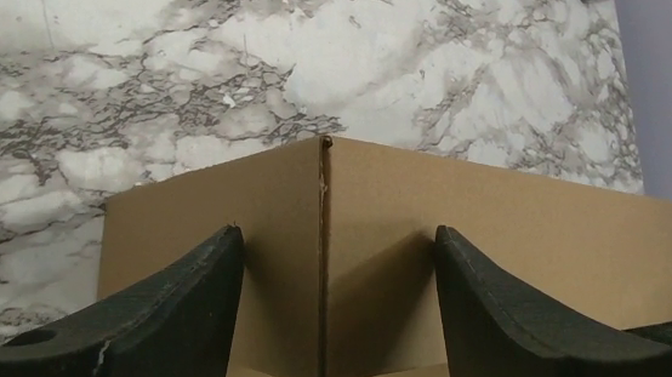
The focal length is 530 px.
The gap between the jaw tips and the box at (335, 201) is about 2.3 centimetres.
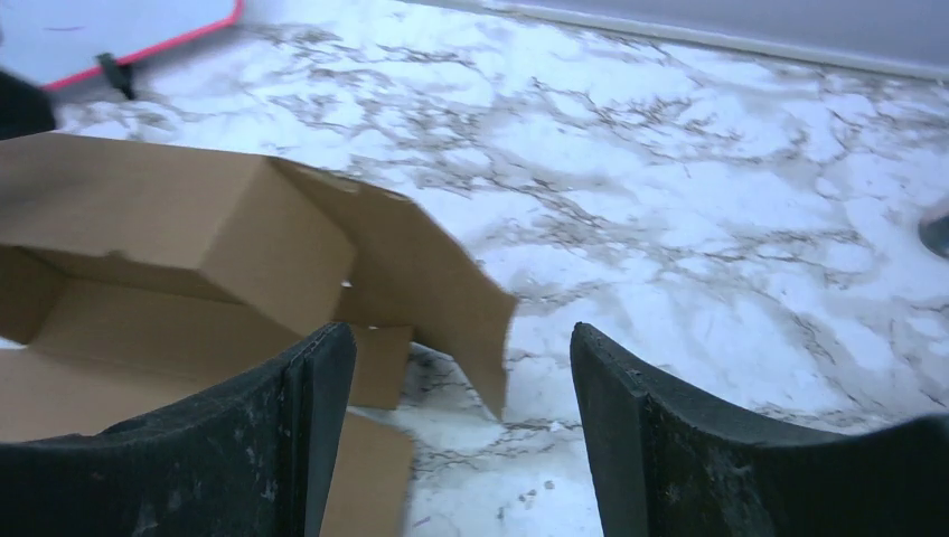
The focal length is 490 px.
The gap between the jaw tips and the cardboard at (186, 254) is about 10.3 centimetres.
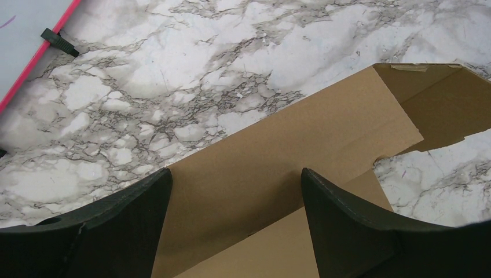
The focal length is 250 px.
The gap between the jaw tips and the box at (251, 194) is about 1.6 centimetres.
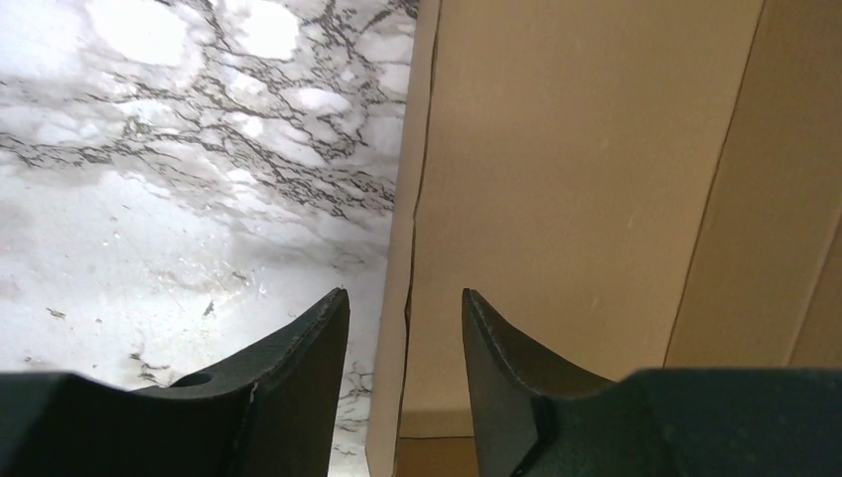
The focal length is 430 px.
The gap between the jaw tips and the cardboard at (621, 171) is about 13.7 centimetres.
